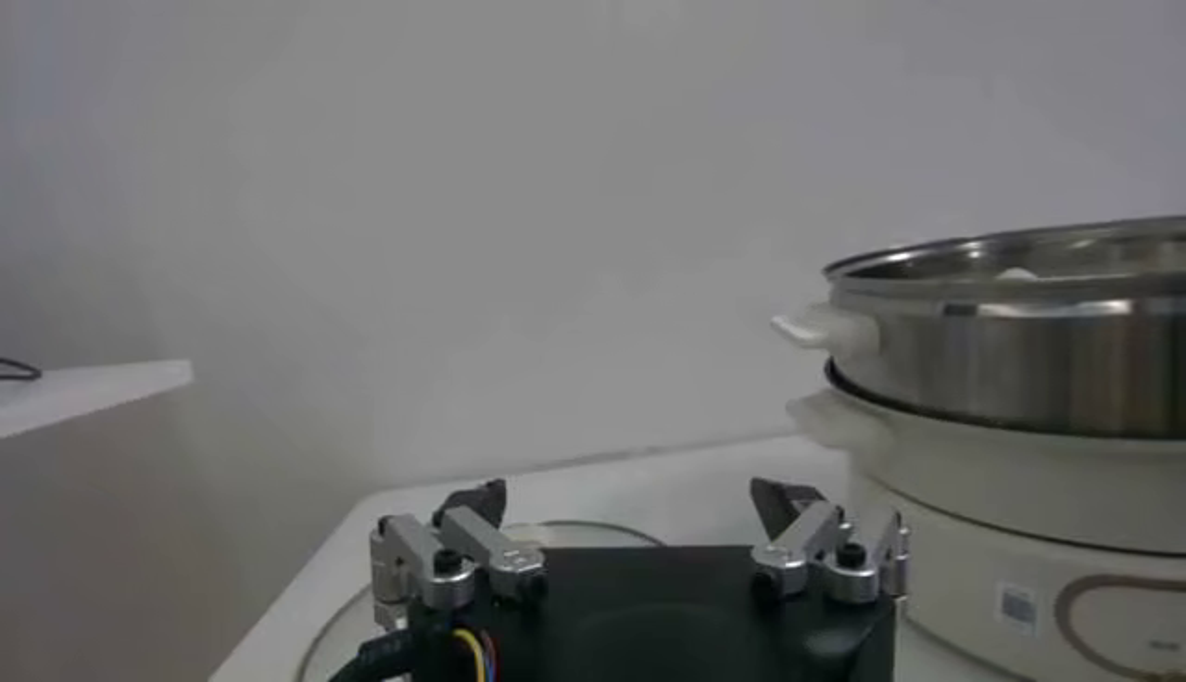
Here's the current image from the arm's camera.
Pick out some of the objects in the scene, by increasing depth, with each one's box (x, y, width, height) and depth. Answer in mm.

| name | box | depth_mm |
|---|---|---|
| stainless steel steamer basket | [775, 217, 411, 222] | 256 |
| white electric steamer pot | [773, 219, 413, 463] | 275 |
| white shelf | [0, 361, 193, 76] | 400 |

